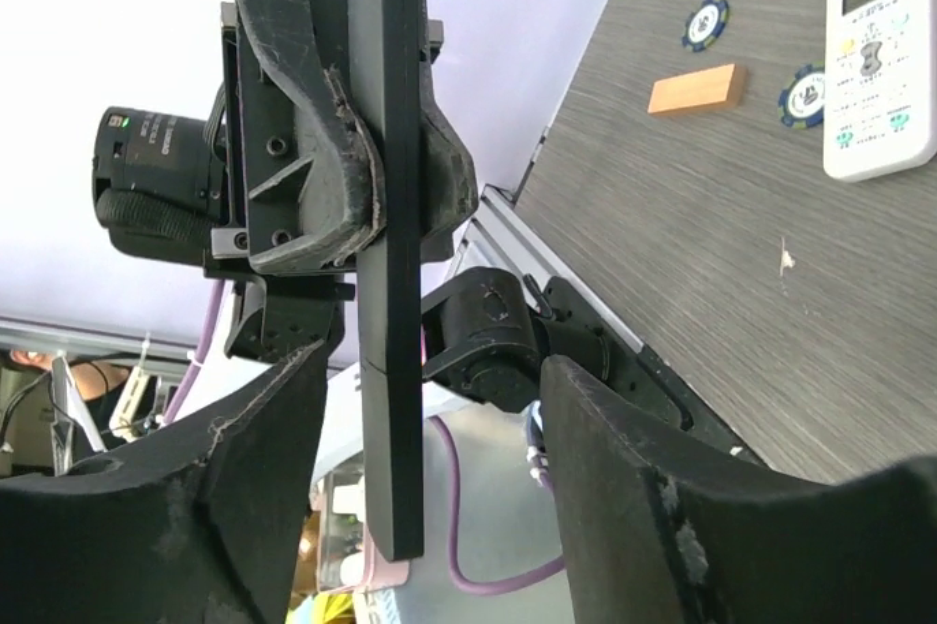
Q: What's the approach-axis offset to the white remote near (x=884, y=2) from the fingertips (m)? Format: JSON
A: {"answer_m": 0.224}
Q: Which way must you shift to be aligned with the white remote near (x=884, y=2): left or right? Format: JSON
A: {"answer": "right"}
